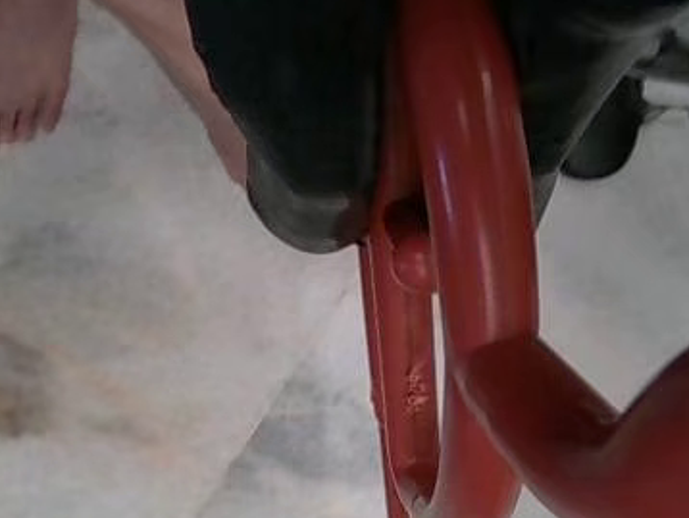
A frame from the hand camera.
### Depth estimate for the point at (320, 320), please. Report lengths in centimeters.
~63.5 centimeters

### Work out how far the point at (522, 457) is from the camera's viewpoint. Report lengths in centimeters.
~6.5 centimeters

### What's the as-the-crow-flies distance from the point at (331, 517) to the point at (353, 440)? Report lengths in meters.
~0.071 meters

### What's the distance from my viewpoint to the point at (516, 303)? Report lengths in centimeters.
~6.4 centimeters

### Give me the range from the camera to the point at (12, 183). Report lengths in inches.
~26.1 inches

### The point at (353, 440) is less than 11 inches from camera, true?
no

